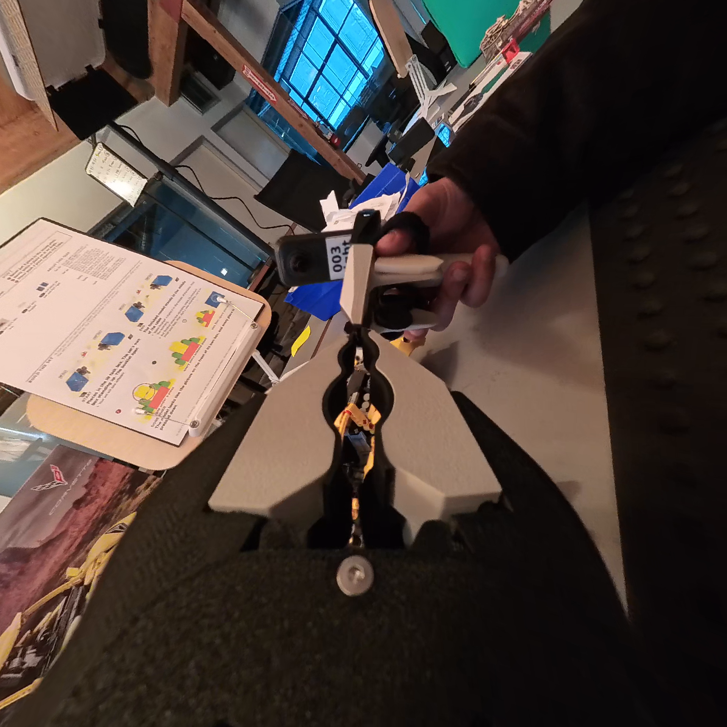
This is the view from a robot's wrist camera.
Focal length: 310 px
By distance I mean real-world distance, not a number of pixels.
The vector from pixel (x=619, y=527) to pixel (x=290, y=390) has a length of 15.2 cm.
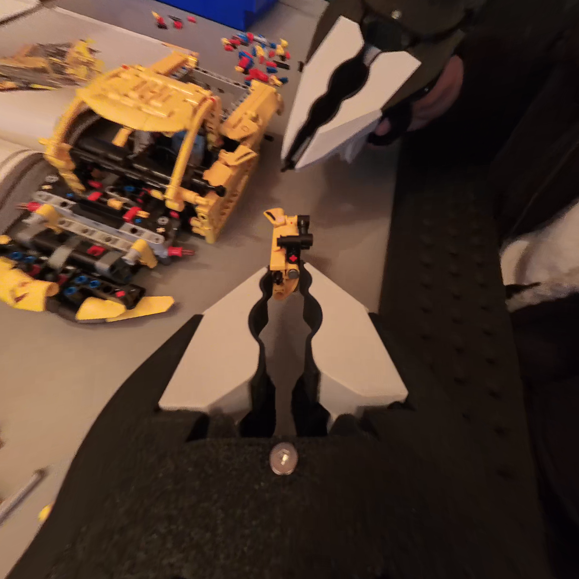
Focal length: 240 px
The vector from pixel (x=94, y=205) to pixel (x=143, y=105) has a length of 6.9 cm.
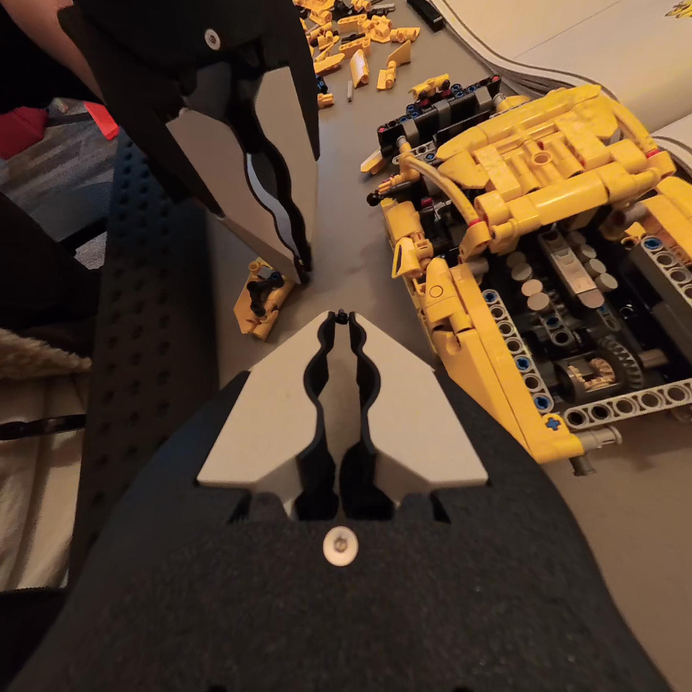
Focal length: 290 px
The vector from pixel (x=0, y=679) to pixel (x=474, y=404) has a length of 25.5 cm.
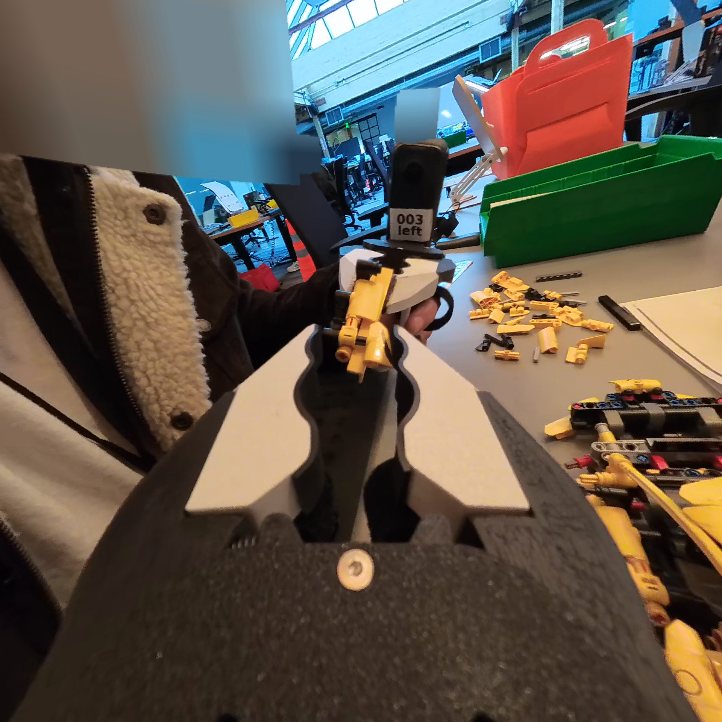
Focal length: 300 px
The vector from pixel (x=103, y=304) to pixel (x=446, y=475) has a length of 21.8 cm.
